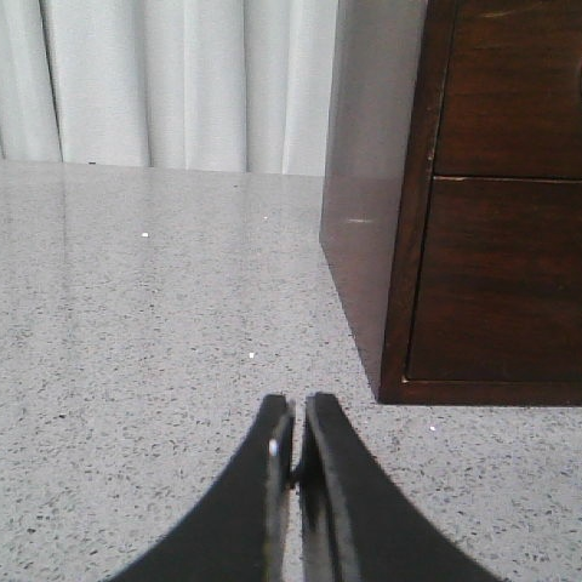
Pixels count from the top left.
Operator: Quick one: gripper-relative move to the drawer at (542, 85), all three components in centimetres? Reply in plain English.
Robot: From the current fingertip position, the drawer at (542, 85) is reached by moving 10.0 cm to the right, 5.5 cm up and 15.5 cm forward.
